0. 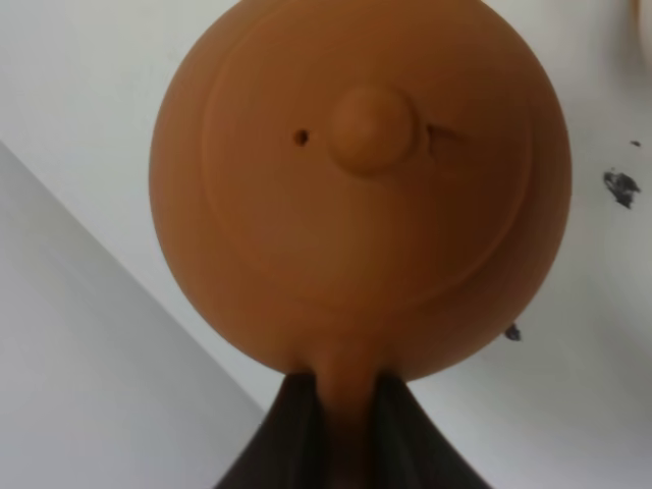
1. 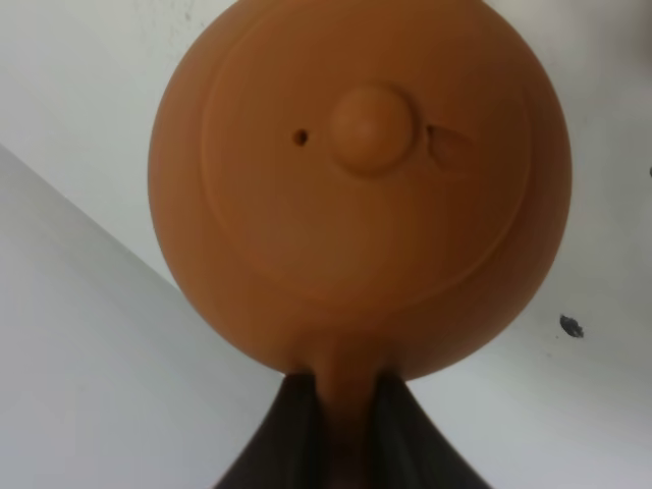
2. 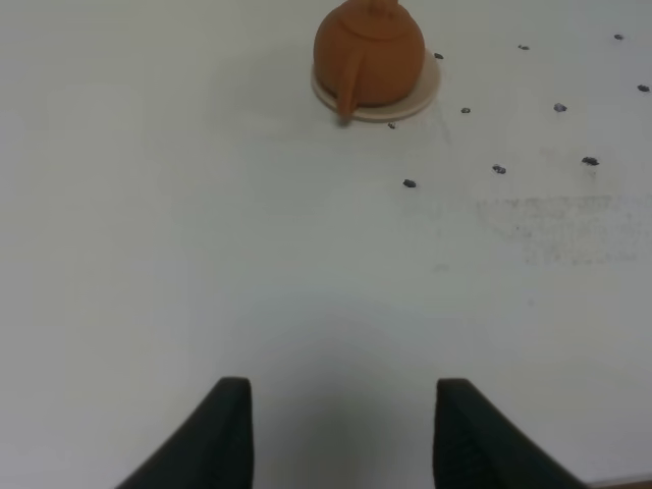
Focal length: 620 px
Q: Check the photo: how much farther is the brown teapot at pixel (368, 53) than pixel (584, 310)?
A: 0.08 meters.
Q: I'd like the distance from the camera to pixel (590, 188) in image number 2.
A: 0.42 meters.
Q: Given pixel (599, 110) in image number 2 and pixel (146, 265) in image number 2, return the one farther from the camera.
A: Pixel (599, 110) in image number 2.
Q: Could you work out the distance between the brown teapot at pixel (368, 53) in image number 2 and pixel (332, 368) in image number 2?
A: 0.23 meters.
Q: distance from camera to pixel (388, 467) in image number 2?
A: 0.30 meters.
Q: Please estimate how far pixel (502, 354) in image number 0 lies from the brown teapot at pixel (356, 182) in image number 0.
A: 0.18 meters.
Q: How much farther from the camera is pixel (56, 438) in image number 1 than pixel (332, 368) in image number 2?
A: 0.09 meters.
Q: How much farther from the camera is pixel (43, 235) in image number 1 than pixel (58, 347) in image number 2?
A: 0.15 meters.
